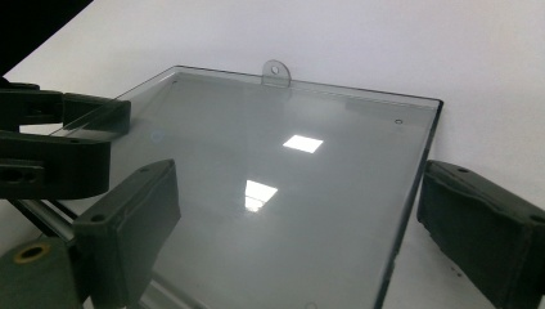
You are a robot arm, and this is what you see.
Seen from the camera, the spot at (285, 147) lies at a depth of 6 inches.
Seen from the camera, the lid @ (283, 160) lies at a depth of 6 inches.
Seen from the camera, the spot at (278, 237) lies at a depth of 5 inches.
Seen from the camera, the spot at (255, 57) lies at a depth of 8 inches.
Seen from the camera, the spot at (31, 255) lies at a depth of 2 inches.
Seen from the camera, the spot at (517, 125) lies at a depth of 4 inches.
